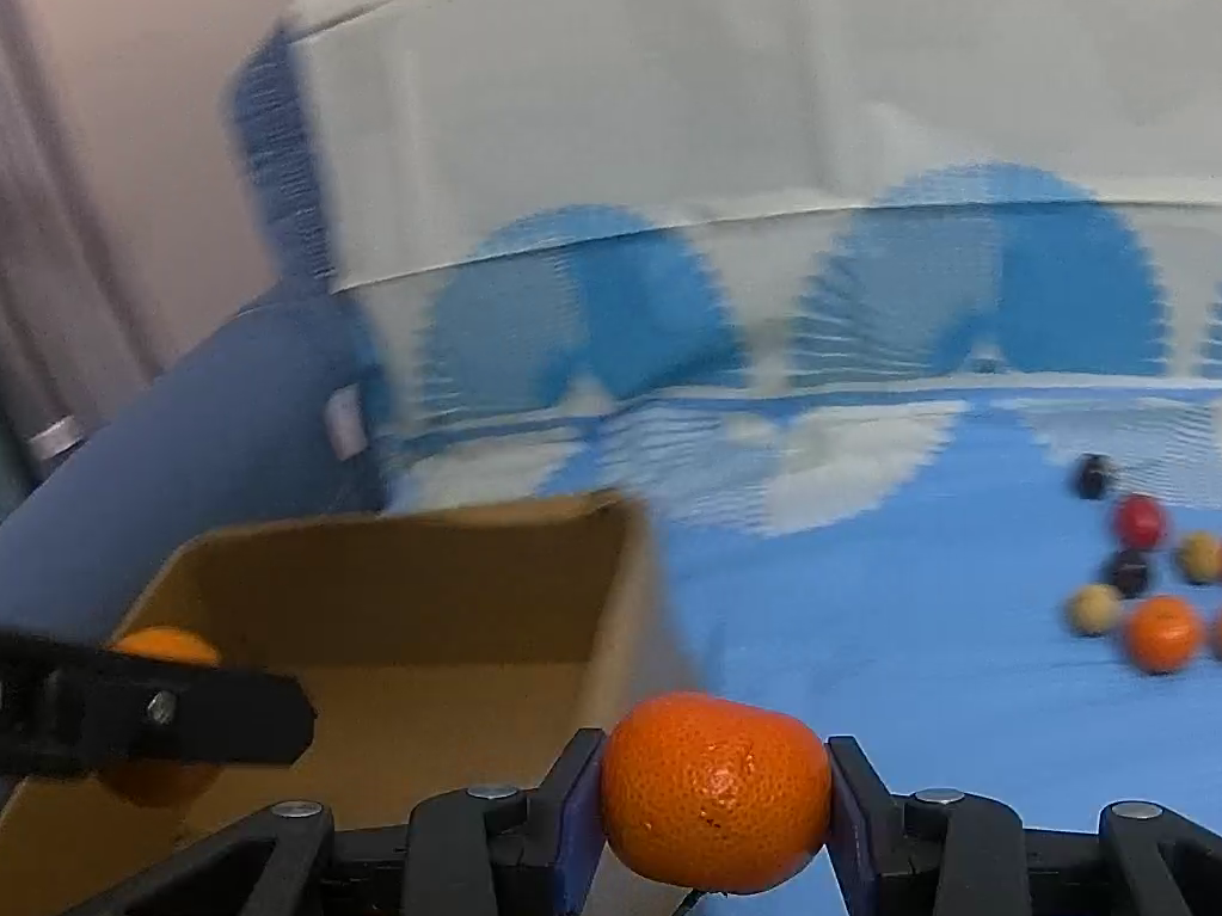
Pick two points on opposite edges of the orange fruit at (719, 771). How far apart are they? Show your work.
True size ~ 2.7 cm
Opposite edges: (694, 887), (735, 703)
Size in pixels = sqrt((735 - 694)**2 + (887 - 703)**2) = 189 px
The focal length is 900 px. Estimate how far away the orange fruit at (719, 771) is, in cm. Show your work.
Depth = focal length * true size / size in pixels = 900 * 2.7 / 189 = 12.9 cm
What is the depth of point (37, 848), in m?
0.313
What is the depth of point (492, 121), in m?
0.584
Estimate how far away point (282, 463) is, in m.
0.595
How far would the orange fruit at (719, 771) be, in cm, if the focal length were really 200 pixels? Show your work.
Depth = focal length * true size / size in pixels = 200 * 2.7 / 189 = 2.9 cm
